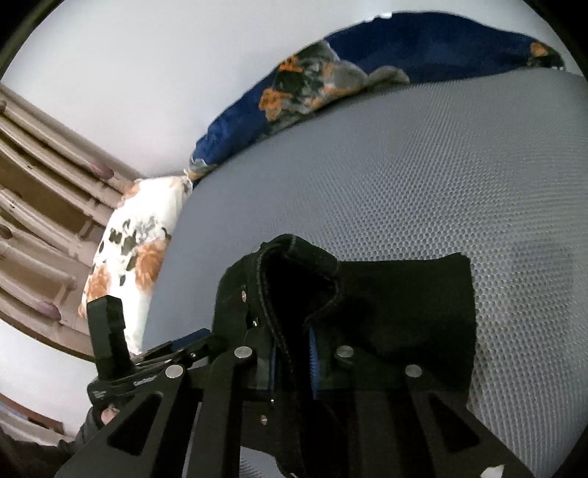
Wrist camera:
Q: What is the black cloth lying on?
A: A grey sheet-like surface
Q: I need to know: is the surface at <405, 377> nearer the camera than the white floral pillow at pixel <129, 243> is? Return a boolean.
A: True
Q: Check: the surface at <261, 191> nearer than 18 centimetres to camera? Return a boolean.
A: False
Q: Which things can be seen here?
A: There is a black gripper, a black cloth, a grey sheet-like surface, a blue floral fabric, a white floral pillow and a white wall.
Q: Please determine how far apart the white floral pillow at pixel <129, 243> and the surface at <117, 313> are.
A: Roughly 54.8 centimetres
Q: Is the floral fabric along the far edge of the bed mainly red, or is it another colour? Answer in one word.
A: Blue
